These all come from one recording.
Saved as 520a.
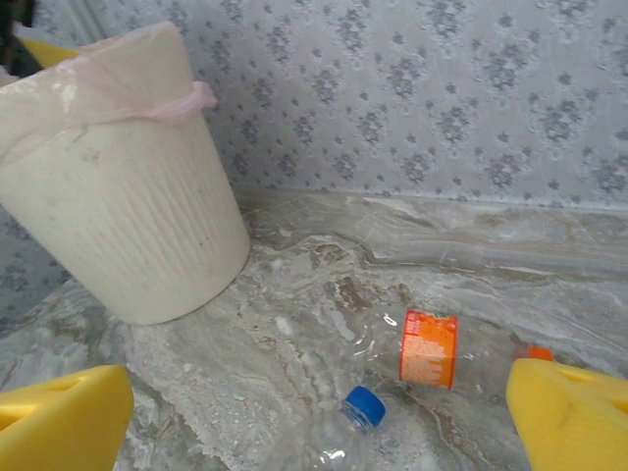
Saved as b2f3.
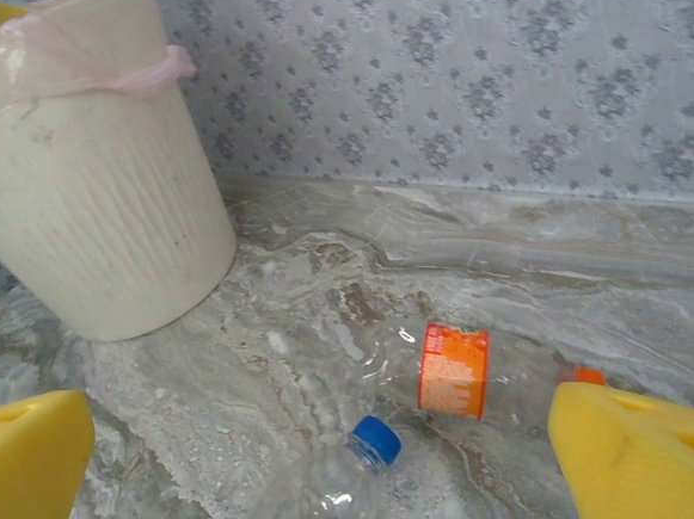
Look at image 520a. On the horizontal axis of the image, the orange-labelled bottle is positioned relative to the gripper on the right.
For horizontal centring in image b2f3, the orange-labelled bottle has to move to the left.
